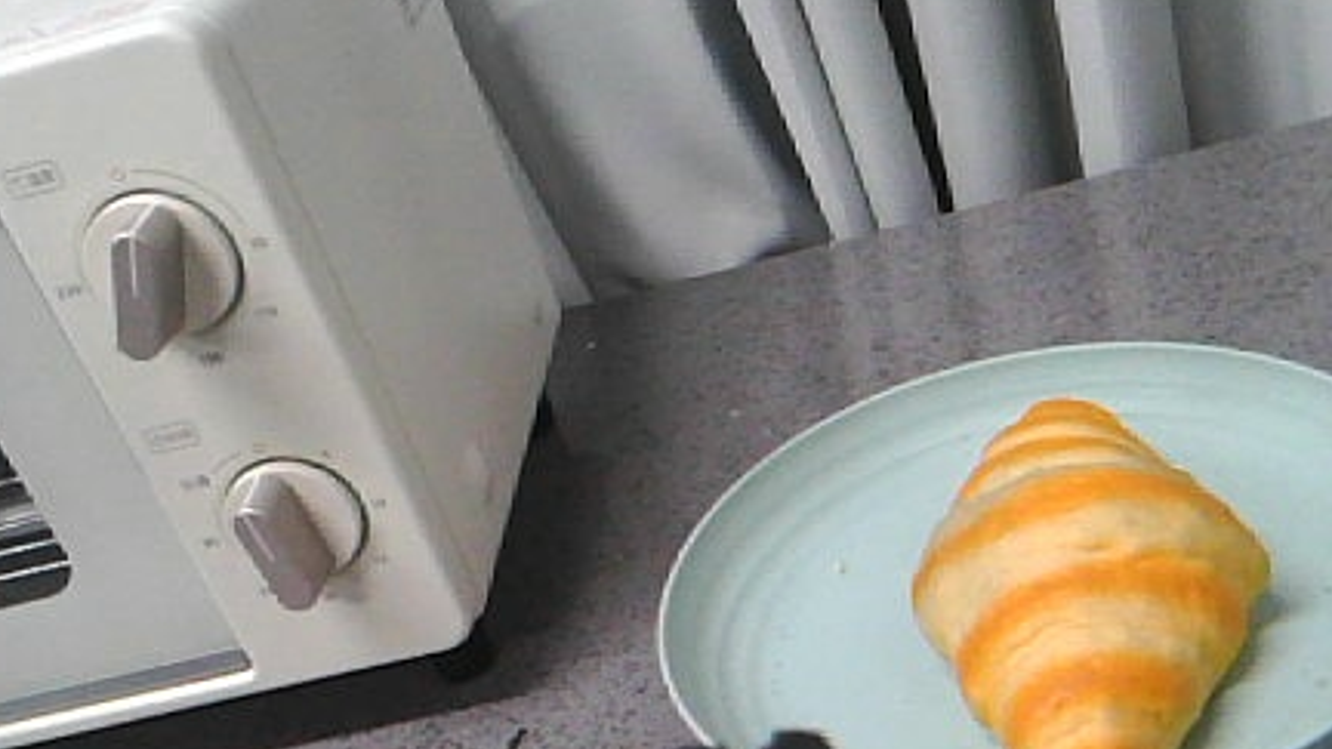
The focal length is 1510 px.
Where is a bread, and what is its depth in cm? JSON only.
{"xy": [1086, 602], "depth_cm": 33.5}
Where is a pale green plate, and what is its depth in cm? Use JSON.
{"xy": [793, 630], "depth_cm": 42.1}
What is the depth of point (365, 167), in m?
0.411
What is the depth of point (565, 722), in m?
0.419
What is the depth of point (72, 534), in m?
0.407
